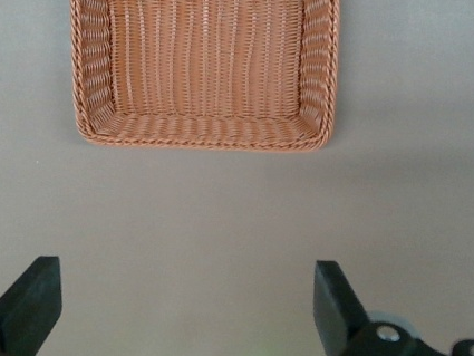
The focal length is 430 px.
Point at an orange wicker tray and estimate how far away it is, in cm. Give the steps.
Pixel: (201, 51)
Endpoints: (72, 50), (337, 56)
Span in the image = sqrt((337 - 72)^2 + (56 - 50)^2) = 265 px
Physical span ≈ 34.3 cm
Distance from the camera = focal length * physical span / span in the image = 430 * 34.3 / 265 = 55.7 cm
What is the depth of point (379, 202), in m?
0.645
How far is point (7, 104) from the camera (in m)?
0.641
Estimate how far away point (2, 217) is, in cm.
66.9
